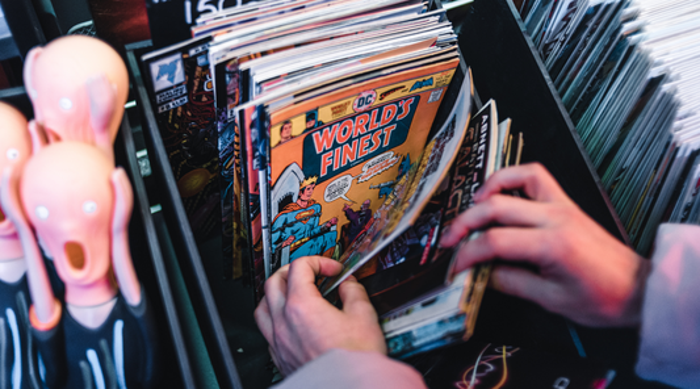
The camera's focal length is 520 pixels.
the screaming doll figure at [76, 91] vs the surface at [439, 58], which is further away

That's the surface at [439, 58].

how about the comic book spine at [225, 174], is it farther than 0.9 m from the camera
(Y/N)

N

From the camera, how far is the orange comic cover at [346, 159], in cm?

50.4 cm.

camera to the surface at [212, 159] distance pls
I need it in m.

Close to 0.607 m.

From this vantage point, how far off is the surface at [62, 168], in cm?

About 34.3 cm.

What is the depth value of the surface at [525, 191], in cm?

Around 38.1 cm.

